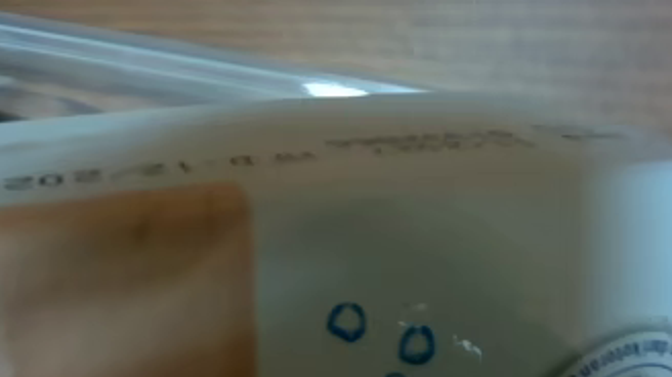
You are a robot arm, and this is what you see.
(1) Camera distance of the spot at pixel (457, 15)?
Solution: 0.302 m
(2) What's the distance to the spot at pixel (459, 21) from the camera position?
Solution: 0.302 m
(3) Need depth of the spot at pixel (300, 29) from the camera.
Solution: 0.308 m
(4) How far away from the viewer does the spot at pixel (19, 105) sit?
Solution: 0.322 m
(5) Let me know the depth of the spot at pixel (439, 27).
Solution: 0.303 m
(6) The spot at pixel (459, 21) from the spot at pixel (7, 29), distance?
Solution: 0.218 m
